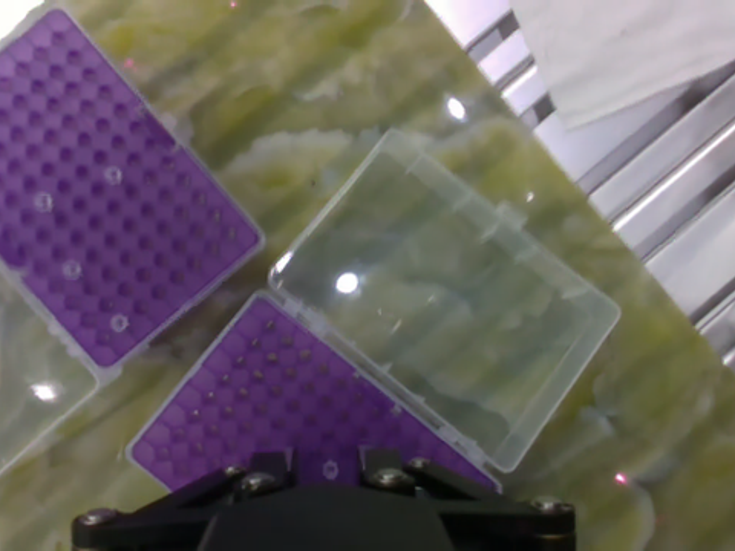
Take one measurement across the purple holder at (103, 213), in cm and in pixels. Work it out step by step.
Actual span ≈ 7.9 cm
Edge pixels: (1, 260), (159, 123)
Span in pixels = √((159 − 1)² + (260 − 123)²) = 209 px
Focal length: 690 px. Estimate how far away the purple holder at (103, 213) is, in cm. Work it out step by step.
Depth = focal length × actual span / span in pixels = 690 × 7.9 / 209 = 26.1 cm
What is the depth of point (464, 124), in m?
0.32
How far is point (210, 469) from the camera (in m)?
0.26
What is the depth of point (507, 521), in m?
0.12
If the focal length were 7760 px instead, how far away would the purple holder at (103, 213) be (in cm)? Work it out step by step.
Depth = focal length × actual span / span in pixels = 7760 × 7.9 / 209 = 293.3 cm
